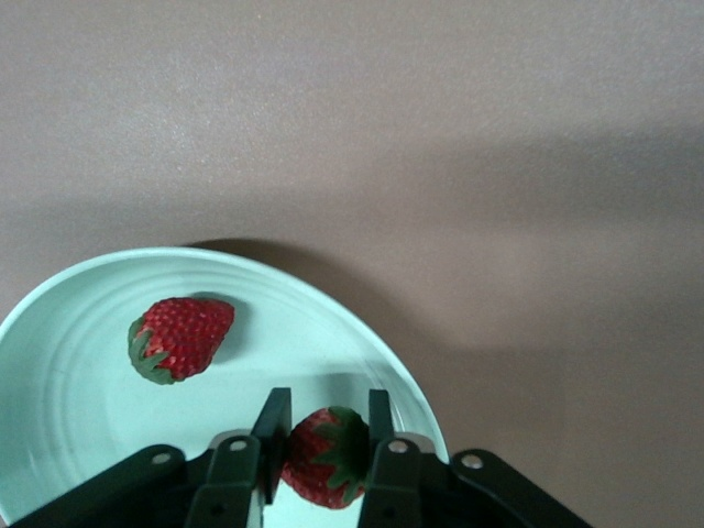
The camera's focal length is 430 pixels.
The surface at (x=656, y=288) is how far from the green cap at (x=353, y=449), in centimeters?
12.3 centimeters
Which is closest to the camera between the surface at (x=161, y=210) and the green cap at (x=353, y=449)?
the green cap at (x=353, y=449)
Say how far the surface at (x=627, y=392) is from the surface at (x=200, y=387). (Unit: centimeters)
17.6 centimeters
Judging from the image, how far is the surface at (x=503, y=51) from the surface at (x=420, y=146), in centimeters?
4.0 centimeters
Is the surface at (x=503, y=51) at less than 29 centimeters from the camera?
yes
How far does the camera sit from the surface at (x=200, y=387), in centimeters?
18.6 centimeters
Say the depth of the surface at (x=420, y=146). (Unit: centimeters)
15.1 centimeters
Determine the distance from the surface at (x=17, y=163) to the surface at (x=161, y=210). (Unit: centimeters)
6.4 centimeters
